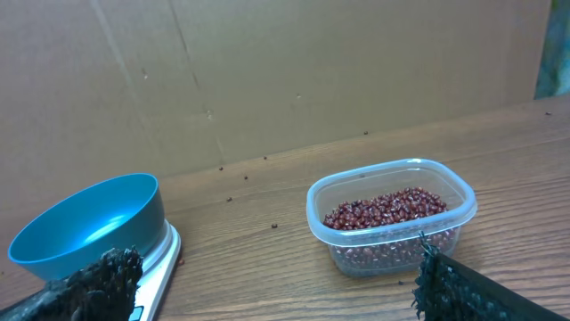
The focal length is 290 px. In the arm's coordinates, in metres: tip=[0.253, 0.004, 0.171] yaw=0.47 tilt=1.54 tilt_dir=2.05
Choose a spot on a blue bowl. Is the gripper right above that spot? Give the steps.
Blue bowl: at (87, 226)
Going straight down, the gripper lands: below the image
Error right in the image ≈ -0.320 m
Error up in the image ≈ 0.251 m
Image right, in the arm's axes = (cos(yaw), sin(yaw)) = (cos(0.47), sin(0.47)) = (0.892, 0.453)
Image up, in the arm's axes = (-sin(yaw), cos(yaw)) = (-0.453, 0.892)
Move = error right · image right + error up · image up = -0.320 · (0.892, 0.453) + 0.251 · (-0.453, 0.892) = (-0.399, 0.079) m
Goal = tip + move = (0.253, 0.004) + (-0.399, 0.079) = (-0.146, 0.083) m
Length of the move = √((-0.399)² + 0.079²) = 0.407 m
Lined up (within 0.02 m)? 0.407 ≥ 0.02, so no
